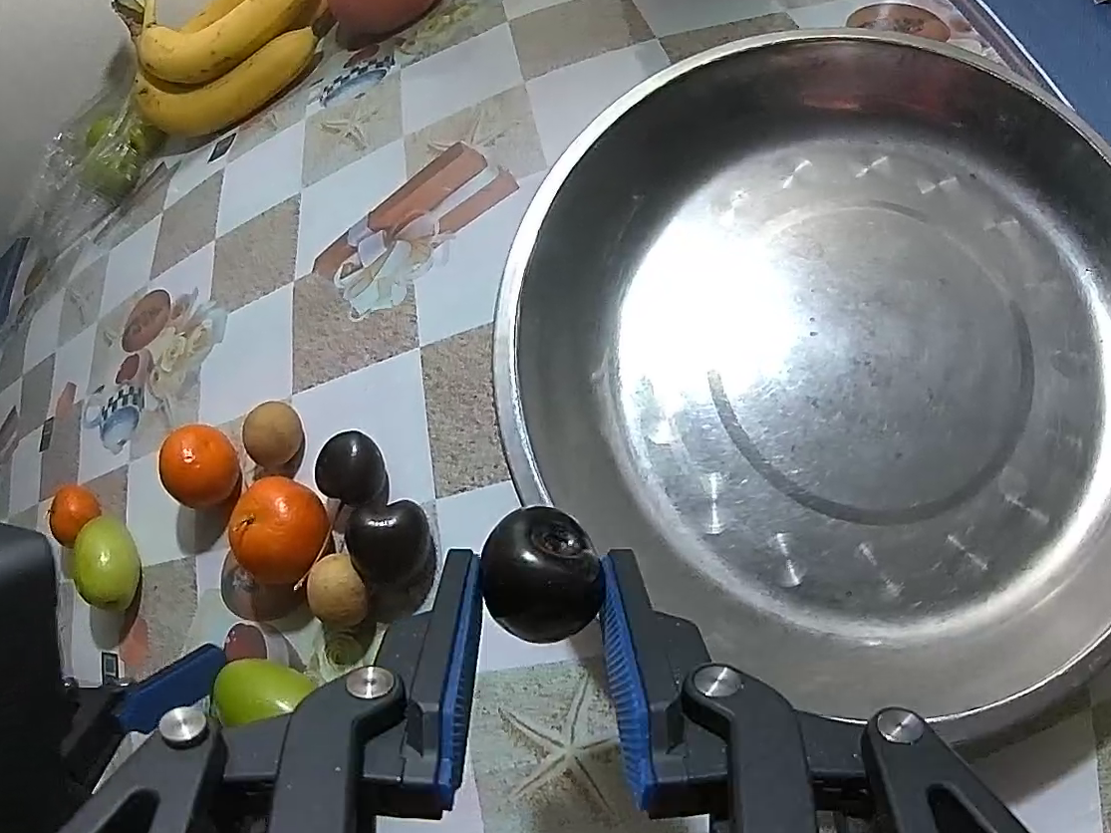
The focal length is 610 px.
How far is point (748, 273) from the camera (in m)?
0.197
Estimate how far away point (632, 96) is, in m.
0.198
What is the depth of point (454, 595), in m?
0.100
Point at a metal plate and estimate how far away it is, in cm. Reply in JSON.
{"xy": [848, 335], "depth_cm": 17.8}
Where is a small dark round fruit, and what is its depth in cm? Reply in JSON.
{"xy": [538, 560], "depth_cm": 10.6}
